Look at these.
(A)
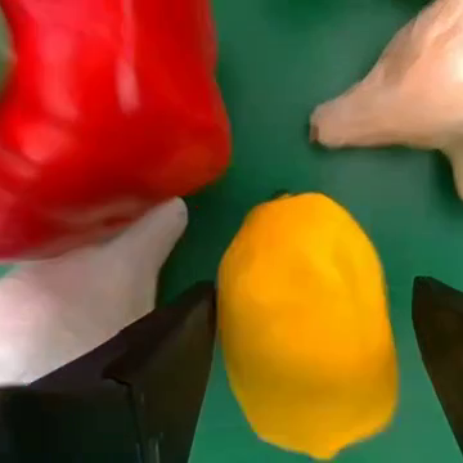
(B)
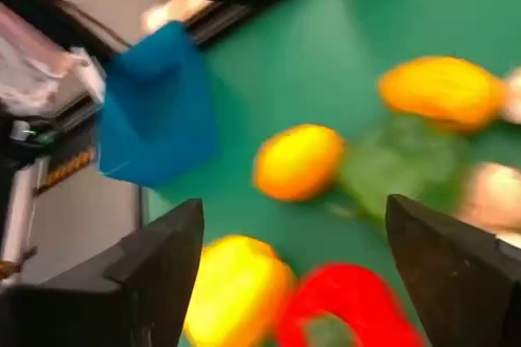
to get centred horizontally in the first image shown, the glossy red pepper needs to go right.
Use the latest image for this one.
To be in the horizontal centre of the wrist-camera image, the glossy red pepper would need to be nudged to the left.
